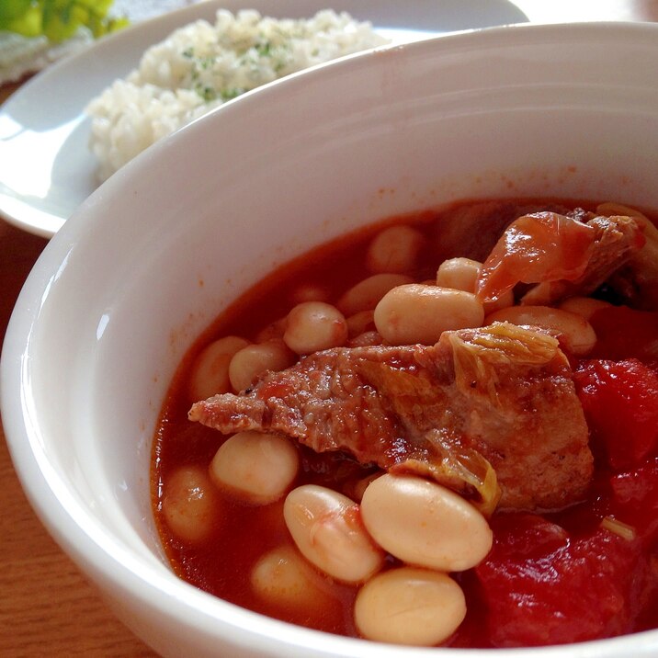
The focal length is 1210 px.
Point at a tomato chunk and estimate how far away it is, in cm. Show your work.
Pixel: (558, 584)
Endpoints: (481, 584), (644, 585)
Size in the image = √((644 - 481)² + (585 - 584)²) = 163 px
Physical size ≈ 2.2 cm
Distance = focal length · physical size / size in the image = 1210 · 2.2 / 163 = 16.3 cm
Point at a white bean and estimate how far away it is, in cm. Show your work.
Pixel: (425, 523)
Endpoints: (363, 495), (488, 551)
Size in the image = √((488 - 363)² + (551 - 495)²) = 137 px
Physical size ≈ 1.9 cm
Distance = focal length · physical size / size in the image = 1210 · 1.9 / 137 = 16.8 cm
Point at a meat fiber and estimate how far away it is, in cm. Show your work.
Pixel: (435, 414)
Endpoints: (198, 402), (586, 427)
Size in the image = √((586 - 198)² + (427 - 402)²) = 389 px
Physical size ≈ 5.8 cm
Distance = focal length · physical size / size in the image = 1210 · 5.8 / 389 = 18.0 cm
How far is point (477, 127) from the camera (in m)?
0.220
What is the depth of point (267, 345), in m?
0.209
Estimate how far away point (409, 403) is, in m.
0.185
